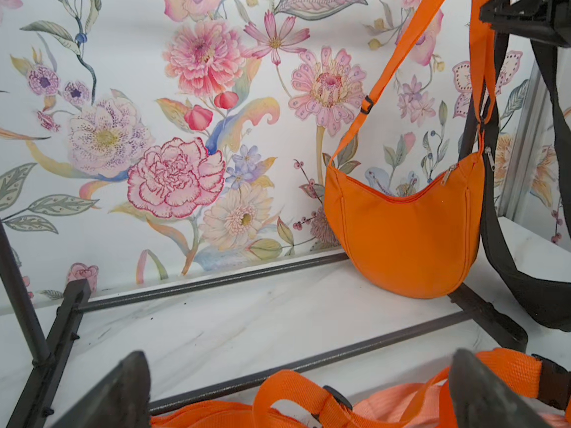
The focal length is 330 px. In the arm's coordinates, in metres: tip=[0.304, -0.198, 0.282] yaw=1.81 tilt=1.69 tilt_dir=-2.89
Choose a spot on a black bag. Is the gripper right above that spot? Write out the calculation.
Black bag: at (562, 298)
Where the gripper would land: below the image
Error right in the image ≈ 0.310 m
Error up in the image ≈ 0.251 m
Image right, in the arm's axes = (cos(yaw), sin(yaw)) = (cos(1.81), sin(1.81)) = (-0.237, 0.972)
Image up, in the arm's axes = (-sin(yaw), cos(yaw)) = (-0.972, -0.237)
Move = error right × image right + error up × image up = 0.310 × (-0.237, 0.972) + 0.251 × (-0.972, -0.237) = (-0.317, 0.242) m
Target = tip + move = (0.304, -0.198) + (-0.317, 0.242) = (-0.013, 0.044) m
Length of the move = √((-0.317)² + 0.242²) = 0.399 m
Lined up (within 0.02 m)? 0.399 ≥ 0.02, so no
